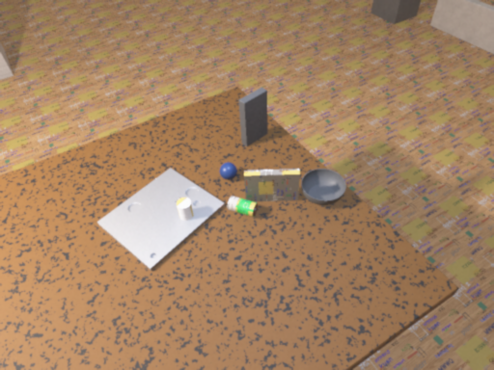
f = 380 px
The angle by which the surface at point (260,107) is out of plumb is 0 deg.
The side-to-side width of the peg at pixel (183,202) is 31 millimetres.
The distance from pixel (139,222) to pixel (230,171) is 238 millimetres.
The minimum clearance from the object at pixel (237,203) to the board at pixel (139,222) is 15 millimetres.
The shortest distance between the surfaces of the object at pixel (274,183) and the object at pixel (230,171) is 56 millimetres.
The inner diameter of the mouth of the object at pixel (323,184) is 97 millimetres.
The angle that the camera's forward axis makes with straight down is 43 deg.
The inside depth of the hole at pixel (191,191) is 5 millimetres.
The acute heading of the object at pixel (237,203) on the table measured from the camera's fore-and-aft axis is 65 deg.
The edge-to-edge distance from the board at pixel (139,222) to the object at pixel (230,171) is 54 millimetres.
